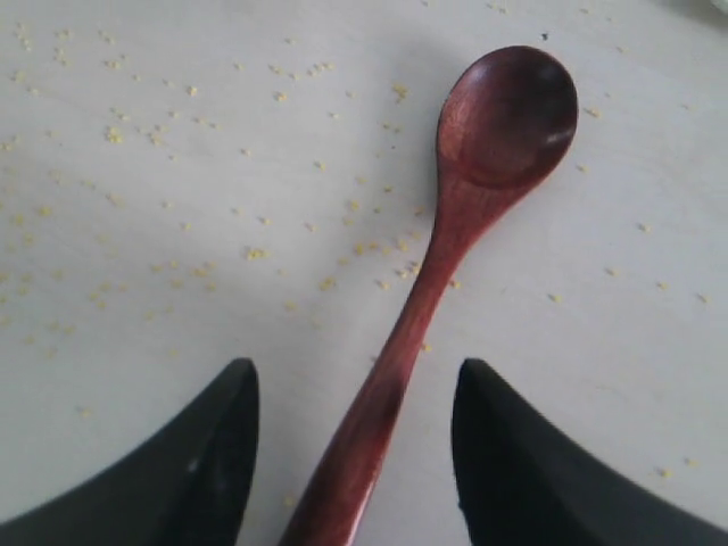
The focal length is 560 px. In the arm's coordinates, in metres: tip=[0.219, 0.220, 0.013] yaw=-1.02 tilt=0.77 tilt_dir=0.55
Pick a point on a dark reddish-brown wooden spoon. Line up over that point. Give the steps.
Dark reddish-brown wooden spoon: pixel (506, 130)
Spot straight below the gripper: (357, 409)
Offset right in the image: about 0.045 m
Offset up in the image: about 0.086 m
Image right, in the arm's axes = (cos(yaw), sin(yaw)) = (cos(-1.02), sin(-1.02)) = (0.523, -0.852)
Image up, in the arm's axes = (-sin(yaw), cos(yaw)) = (0.852, 0.523)
Move = offset right * image right + offset up * image up = 0.045 * (0.523, -0.852) + 0.086 * (0.852, 0.523) = (0.097, 0.007) m
Goal = tip + move = (0.219, 0.220) + (0.097, 0.007) = (0.316, 0.227) m
Length of the move = sqrt(0.097^2 + 0.007^2) = 0.097 m
Already lined up (within 0.02 m)? 0.097 >= 0.02, so no
